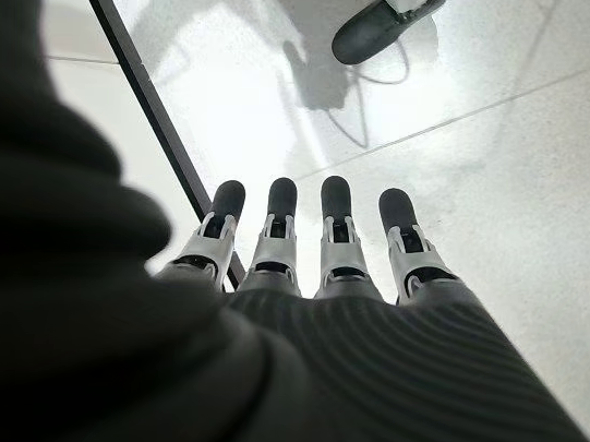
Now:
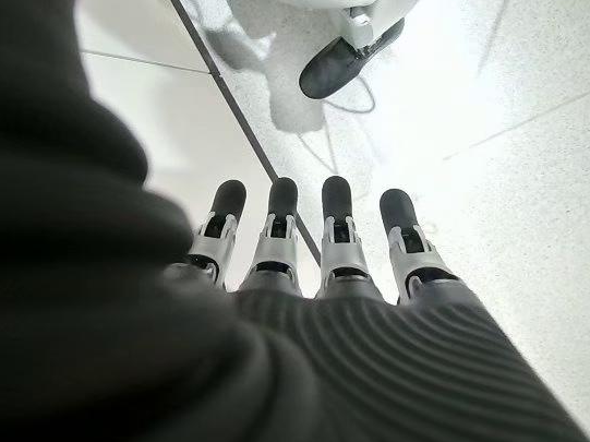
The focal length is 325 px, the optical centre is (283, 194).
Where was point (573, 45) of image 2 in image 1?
[451, 71]
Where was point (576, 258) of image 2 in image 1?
[444, 258]
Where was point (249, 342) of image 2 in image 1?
on the gripper
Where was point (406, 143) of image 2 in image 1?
[308, 145]
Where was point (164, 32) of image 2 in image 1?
[76, 28]
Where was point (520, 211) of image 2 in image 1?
hidden
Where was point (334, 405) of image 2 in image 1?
on the gripper
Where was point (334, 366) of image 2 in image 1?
on the gripper
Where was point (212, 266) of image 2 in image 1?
on the gripper
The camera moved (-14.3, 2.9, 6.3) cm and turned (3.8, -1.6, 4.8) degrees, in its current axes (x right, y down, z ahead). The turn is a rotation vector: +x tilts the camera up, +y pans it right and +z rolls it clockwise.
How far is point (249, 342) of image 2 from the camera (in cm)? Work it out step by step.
In image 1: it moves with the camera, so can't triangulate
Depth ≈ 5.8 cm
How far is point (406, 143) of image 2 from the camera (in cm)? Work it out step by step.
In image 1: (308, 145)
Lens distortion: small
Corrected for the turn = (308, 145) rotated by (-3.8, 1.6, -4.8) degrees = (314, 164)
Parallax in x = 314 - 406 = -92 px
Pixels from centre = 314 - 283 = 31 px
Depth = (focal length · move right - pixels from centre · move ahead) / parallax = (325 · (-14.3) - 31 · 6.3) / (-92) = (-4647.5 - 195.3) / (-92) = -4842.8 / (-92) = 52.6 cm
